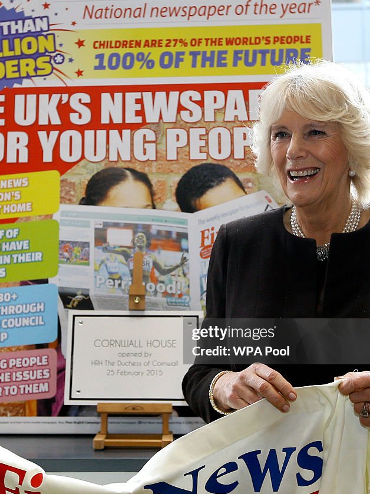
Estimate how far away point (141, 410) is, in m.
2.25
